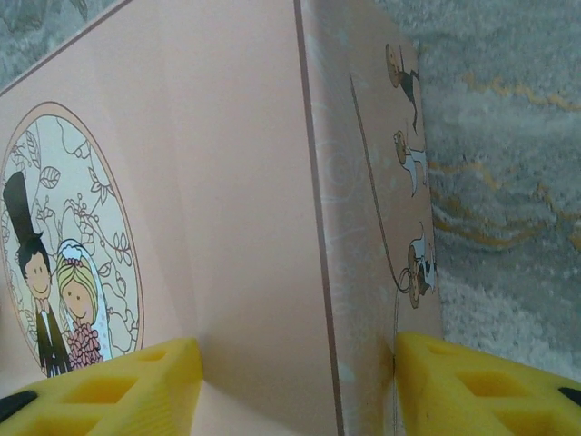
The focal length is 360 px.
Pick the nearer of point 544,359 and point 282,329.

Looks like point 282,329.

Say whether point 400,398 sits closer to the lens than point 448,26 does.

yes

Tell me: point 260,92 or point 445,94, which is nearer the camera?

That's point 260,92.

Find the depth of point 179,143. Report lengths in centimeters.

Maybe 9cm.

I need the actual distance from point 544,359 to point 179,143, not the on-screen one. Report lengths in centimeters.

Around 14cm.

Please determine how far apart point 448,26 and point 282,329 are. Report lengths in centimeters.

About 12cm, straight-line.

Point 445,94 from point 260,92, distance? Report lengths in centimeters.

Roughly 9cm in a straight line.

